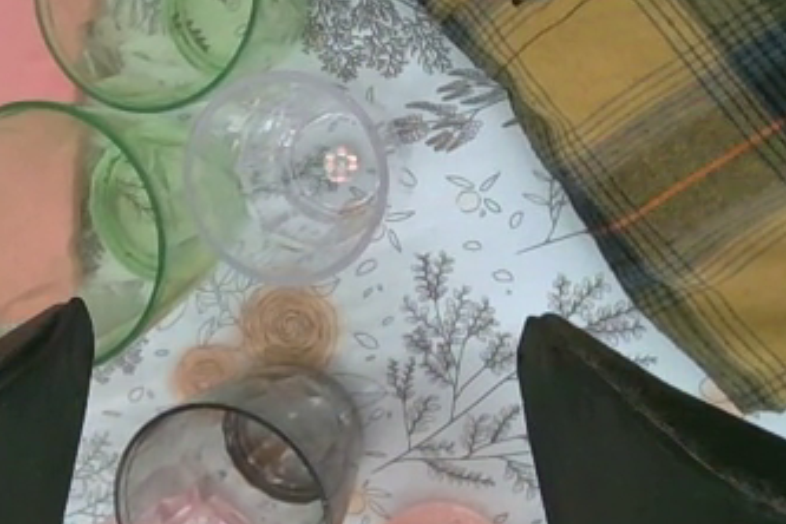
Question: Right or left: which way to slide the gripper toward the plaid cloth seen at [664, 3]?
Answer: right

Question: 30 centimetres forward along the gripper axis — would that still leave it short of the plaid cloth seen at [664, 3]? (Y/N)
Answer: N

